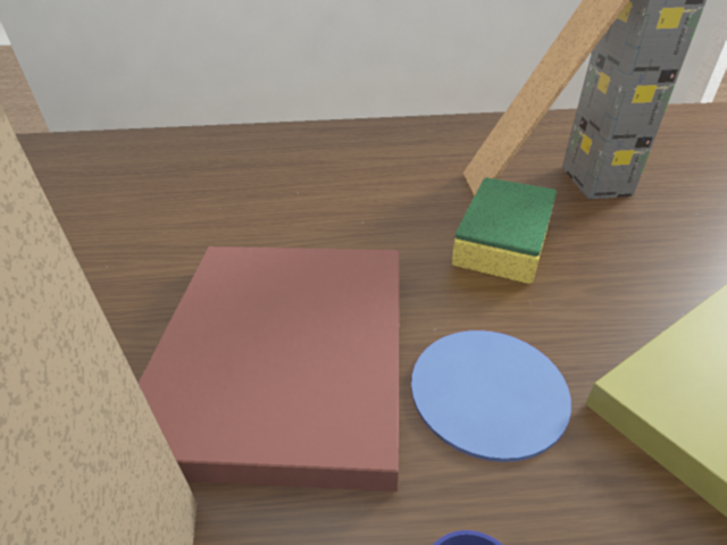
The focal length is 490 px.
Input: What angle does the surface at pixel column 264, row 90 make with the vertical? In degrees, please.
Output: 0 deg
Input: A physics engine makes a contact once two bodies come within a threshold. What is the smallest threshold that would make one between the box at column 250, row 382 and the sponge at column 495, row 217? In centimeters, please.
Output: 4 cm
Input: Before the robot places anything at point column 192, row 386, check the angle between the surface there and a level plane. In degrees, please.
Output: 0 deg
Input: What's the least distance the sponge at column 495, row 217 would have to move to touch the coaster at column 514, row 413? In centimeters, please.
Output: 6 cm
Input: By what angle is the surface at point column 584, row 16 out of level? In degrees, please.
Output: 62 deg
